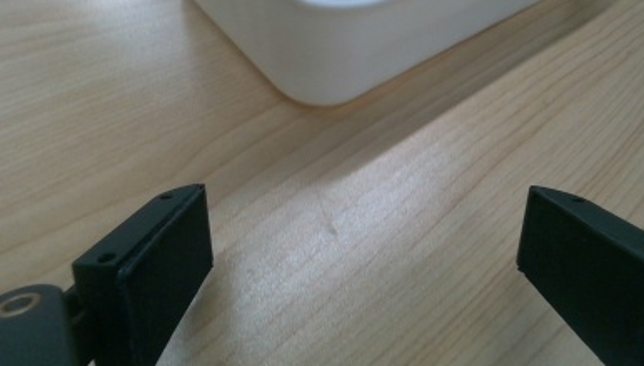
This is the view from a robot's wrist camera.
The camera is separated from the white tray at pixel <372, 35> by 11.1 cm.
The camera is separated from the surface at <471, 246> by 11.9 cm.
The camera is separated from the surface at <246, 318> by 10.5 cm.
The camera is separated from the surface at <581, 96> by 15.9 cm.
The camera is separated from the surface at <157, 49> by 16.4 cm.
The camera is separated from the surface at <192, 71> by 15.7 cm.
